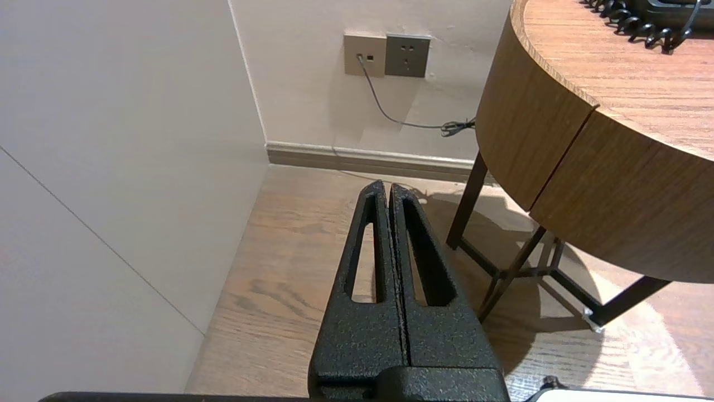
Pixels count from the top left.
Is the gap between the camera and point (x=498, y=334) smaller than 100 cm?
Yes
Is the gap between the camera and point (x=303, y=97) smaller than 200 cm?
Yes
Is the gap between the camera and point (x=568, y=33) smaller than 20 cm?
No
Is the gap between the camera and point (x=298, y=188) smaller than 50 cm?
No
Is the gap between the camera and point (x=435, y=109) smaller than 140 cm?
Yes
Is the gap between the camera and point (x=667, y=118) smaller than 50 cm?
Yes
